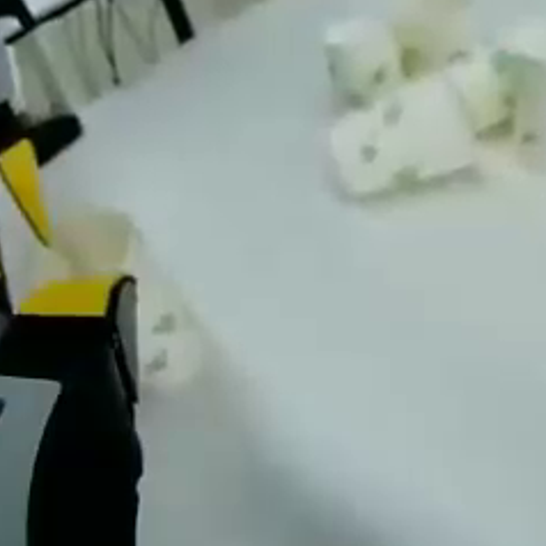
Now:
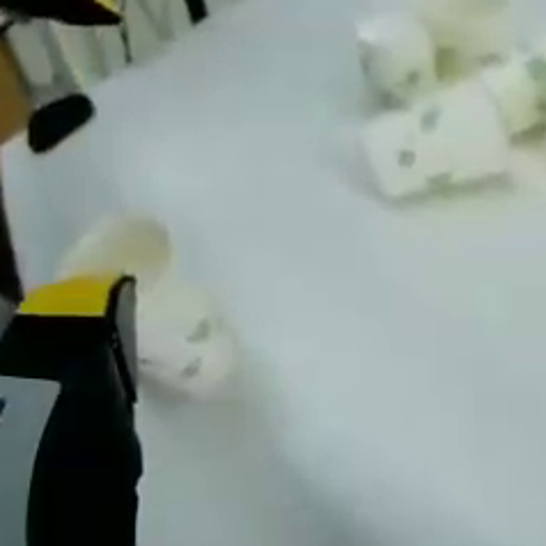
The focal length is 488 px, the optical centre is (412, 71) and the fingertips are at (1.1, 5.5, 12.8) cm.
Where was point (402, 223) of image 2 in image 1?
[372, 221]
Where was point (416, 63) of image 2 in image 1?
[381, 63]
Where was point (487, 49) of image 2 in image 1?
[454, 47]
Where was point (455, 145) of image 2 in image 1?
[418, 139]
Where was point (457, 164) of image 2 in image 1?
[422, 158]
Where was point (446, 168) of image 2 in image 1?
[410, 163]
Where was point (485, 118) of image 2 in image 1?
[447, 111]
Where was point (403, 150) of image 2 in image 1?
[365, 146]
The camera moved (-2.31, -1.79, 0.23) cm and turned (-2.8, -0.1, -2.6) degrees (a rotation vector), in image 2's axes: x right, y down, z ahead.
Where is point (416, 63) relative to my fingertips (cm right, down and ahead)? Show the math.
Match in image 1: (381, 63)
Lens distortion: small
Corrected for the turn = (381, 63) rotated by (2.8, 0.1, 2.6) degrees = (383, 38)
Shift in x = 383 − 416 = -33 px
Pixels from centre = 383 − 412 = -29 px
Depth = (focal length × move right − pixels from centre × move ahead) / shift = (488 × (-2.31) − (-29) × 0.23) / (-33) = (-1127.28 − (-6.67)) / (-33) = -1120.61 / (-33) = 34.0 cm
Right of the camera = (x − centre x) × depth / focal length = (416 − 412) × 34.0 / 488 = 0.3 cm
Down from the camera = (y − centre y) × depth / focal length = (63 − 71) × 34.0 / 488 = -0.6 cm
Offset = (right, down, depth) − fingertips = (0.3, -0.6, 34.0) − (1.1, 5.5, 12.8) = (-0.8, -6.1, 21.2) cm
Is that point where the fingertips would close? no
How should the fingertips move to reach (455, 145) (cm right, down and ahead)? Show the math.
Match in image 1: (418, 139)
Lens distortion: small
Corrected for the turn = (418, 139) rotated by (2.8, 0.1, 2.6) degrees = (416, 115)
Shift in x = 416 − 455 = -39 px
Pixels from centre = 416 − 412 = 4 px
Depth = (focal length × move right − pixels from centre × move ahead) / shift = (488 × (-2.31) − 4 × 0.23) / (-39) = (-1127.28 − 0.92) / (-39) = -1128.2 / (-39) = 28.9 cm
Right of the camera = (x − centre x) × depth / focal length = (455 − 412) × 28.9 / 488 = 2.5 cm
Down from the camera = (y − centre y) × depth / focal length = (145 − 71) × 28.9 / 488 = 4.4 cm
Offset = (right, down, depth) − fingertips = (2.5, 4.4, 28.9) − (1.1, 5.5, 12.8) = (1.4, -1.1, 16.1) cm
Is that point where the fingertips would close? no
